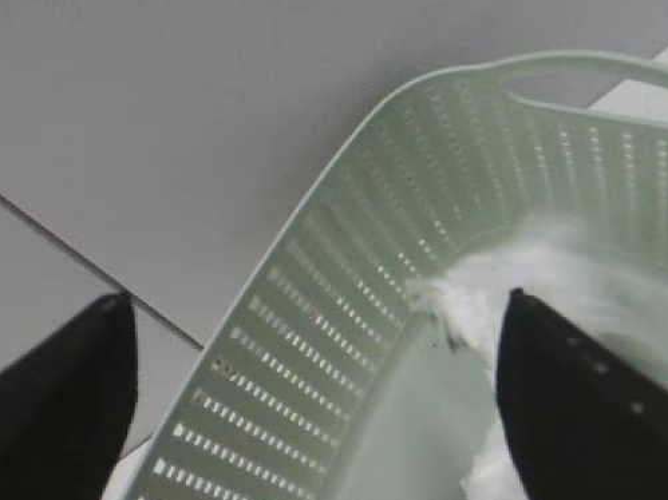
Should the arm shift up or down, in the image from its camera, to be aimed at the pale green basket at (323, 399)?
down

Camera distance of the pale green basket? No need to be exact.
27 centimeters

